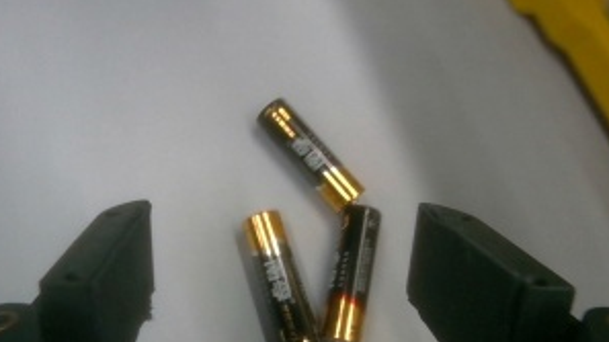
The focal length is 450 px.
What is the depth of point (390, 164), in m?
0.180
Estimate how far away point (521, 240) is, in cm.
17.7
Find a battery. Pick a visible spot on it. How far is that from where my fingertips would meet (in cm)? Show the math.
Where the fingertips would meet: pixel (276, 234), depth ≈ 11.2 cm
Battery: pixel (294, 322), depth ≈ 14.2 cm
Forward = object depth − fingertip depth = 14.2 − 11.2 = 3.0 cm
Right of the fingertips ≈ 0.8 cm
Down from the fingertips ≈ 3.0 cm
Straight-line distance = √(forward² + right² + down²) = √(3.0² + 0.8² + 3.0²) = 4.3 cm
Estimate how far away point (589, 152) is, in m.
0.195
